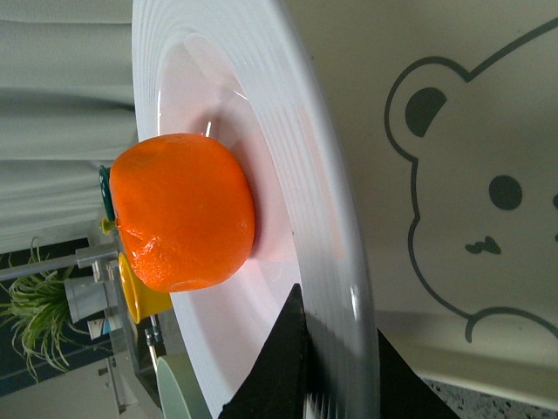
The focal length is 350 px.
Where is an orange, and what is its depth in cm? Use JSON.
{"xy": [183, 204], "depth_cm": 13.3}
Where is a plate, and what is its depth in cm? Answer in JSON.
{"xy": [250, 99], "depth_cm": 7.7}
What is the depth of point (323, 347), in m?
0.07
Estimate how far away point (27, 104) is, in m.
0.38
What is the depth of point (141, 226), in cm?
12.9
